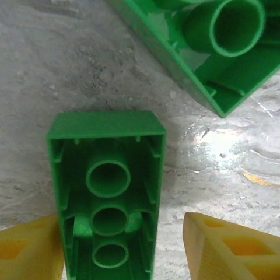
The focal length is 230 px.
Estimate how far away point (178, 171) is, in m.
0.094
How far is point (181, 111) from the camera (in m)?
0.084
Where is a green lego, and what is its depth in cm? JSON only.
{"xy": [107, 186], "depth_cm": 7.2}
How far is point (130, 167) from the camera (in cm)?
8.0
